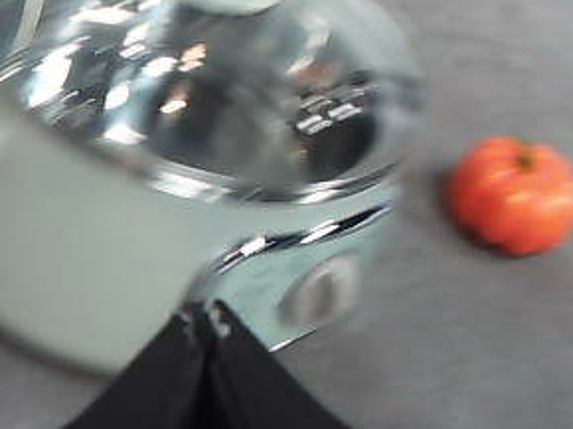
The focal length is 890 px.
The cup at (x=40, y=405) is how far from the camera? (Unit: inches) I can't tell, because I don't see any cup.
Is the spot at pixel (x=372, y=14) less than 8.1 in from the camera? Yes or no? No.
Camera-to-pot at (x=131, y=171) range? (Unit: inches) 13.1 in.
